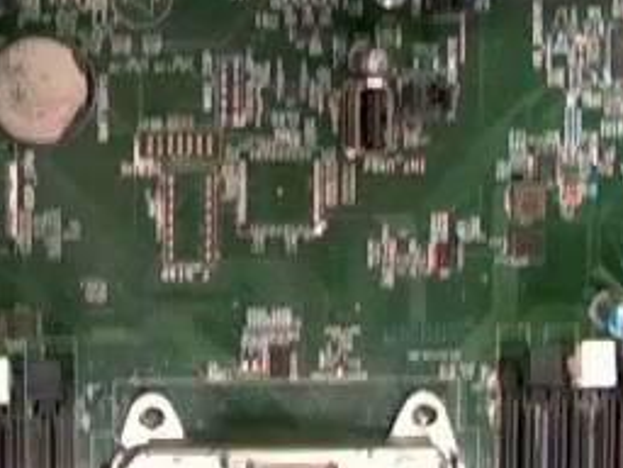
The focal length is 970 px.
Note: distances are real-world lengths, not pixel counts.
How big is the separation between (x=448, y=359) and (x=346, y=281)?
0.088ft

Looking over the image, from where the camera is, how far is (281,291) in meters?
0.200

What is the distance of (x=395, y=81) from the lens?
7.79 inches

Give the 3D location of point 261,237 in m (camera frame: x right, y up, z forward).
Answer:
(-0.010, -0.001, 0.199)

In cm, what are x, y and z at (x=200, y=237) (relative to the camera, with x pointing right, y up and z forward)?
(-2.3, -0.1, 19.7)

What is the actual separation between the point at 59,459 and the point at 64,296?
0.108 feet

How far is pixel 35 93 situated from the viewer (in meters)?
0.183

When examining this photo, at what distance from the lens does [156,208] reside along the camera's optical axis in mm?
195

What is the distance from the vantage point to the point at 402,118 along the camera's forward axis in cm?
19.9

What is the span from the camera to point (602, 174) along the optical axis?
20.6cm

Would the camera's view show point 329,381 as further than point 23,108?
Yes

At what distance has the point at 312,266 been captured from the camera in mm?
201

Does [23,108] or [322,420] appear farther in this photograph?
[322,420]

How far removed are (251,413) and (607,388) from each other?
2.84 inches

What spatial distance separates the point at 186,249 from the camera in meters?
0.197

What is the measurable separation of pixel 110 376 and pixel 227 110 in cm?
5.9

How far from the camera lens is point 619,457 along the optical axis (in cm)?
20.9

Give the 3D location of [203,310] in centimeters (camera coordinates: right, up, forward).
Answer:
(-2.2, -1.5, 19.9)

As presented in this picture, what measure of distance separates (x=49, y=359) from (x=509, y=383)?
0.094m

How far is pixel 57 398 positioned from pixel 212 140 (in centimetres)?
5.8
